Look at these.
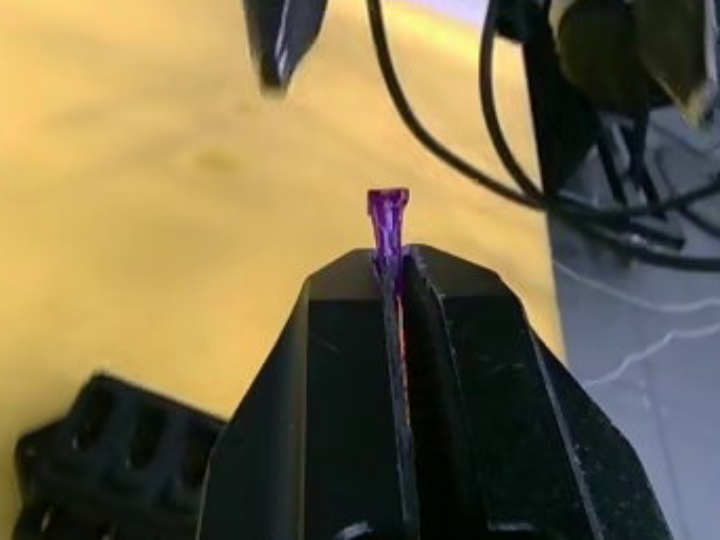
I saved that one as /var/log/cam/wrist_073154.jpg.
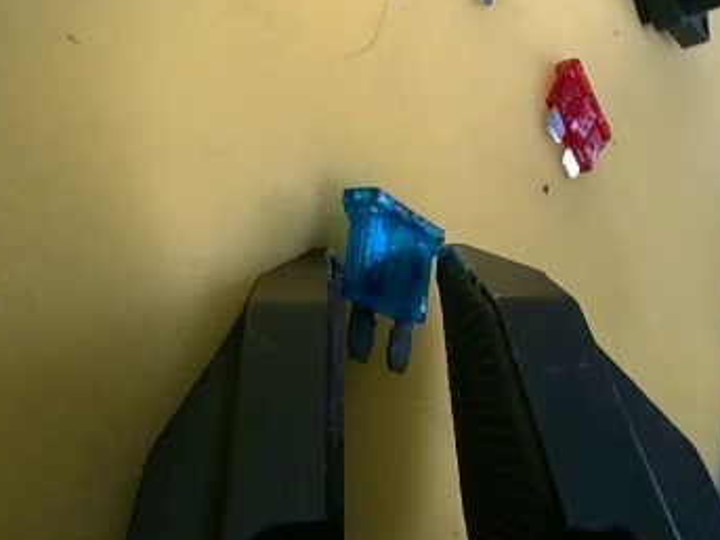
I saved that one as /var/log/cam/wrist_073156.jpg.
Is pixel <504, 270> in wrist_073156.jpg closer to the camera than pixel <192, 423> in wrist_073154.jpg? yes
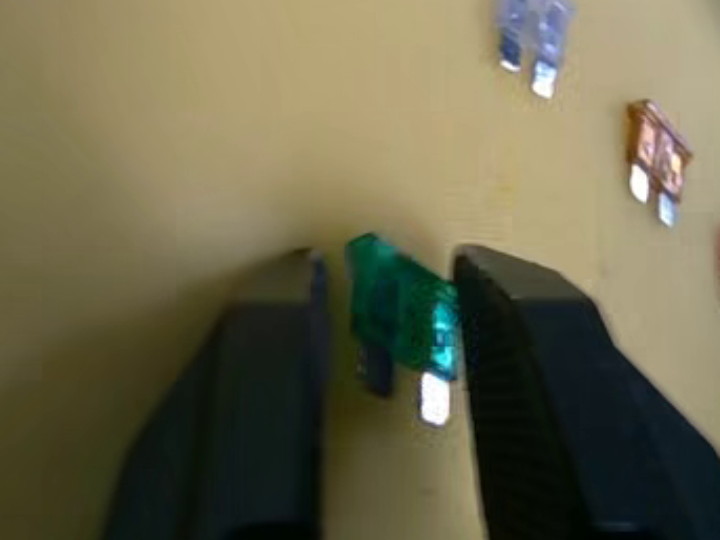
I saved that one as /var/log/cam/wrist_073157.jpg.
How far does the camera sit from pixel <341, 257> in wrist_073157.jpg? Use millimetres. 102 mm
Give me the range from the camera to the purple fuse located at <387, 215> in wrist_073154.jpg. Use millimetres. 95 mm
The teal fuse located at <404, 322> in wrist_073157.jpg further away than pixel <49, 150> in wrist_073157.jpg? yes
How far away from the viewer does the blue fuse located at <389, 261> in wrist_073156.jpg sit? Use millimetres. 102 mm
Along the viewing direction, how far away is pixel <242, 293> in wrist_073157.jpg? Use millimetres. 85 mm
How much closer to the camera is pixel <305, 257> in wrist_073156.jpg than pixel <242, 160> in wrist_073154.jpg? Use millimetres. 259 mm
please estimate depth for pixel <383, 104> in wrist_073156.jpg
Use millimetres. 116 mm
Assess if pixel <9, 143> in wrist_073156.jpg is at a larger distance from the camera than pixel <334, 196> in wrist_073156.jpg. no
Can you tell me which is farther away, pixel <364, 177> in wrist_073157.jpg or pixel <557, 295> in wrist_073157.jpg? pixel <364, 177> in wrist_073157.jpg
